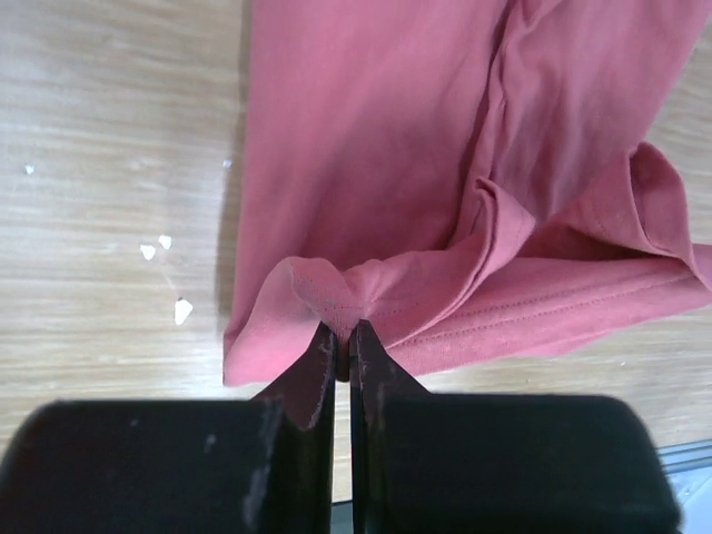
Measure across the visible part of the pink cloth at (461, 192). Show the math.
Real size: about 18.6 cm
Endpoints: (243, 192), (683, 192)
Size in pixels = 683 - 243 = 440 px
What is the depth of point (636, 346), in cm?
41.4
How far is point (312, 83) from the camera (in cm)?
19.4
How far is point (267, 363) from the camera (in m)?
0.215
